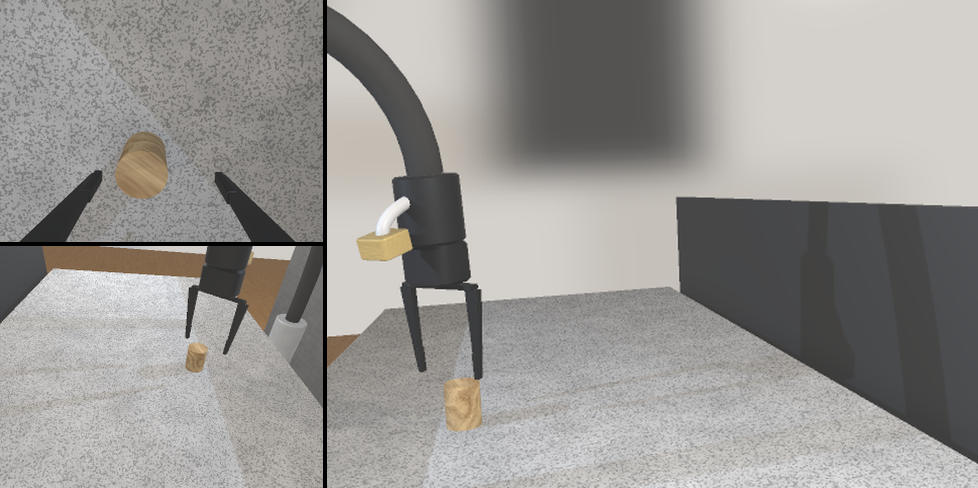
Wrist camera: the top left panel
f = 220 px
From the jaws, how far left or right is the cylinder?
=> Left 1.2cm
